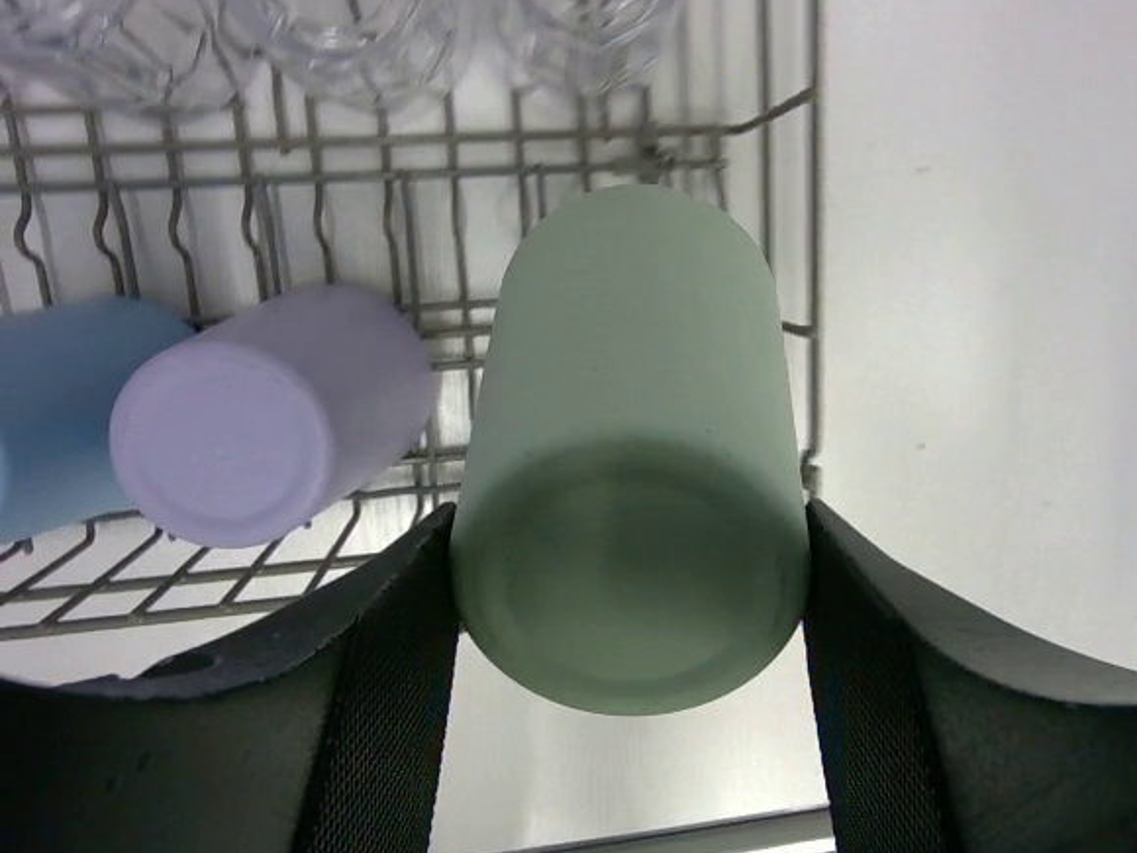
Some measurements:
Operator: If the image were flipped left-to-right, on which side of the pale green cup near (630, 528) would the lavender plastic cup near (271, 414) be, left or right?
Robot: Right
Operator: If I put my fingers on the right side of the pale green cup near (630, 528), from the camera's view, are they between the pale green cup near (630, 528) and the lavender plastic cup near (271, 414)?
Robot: No
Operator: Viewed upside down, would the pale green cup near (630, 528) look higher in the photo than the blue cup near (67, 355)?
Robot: Yes
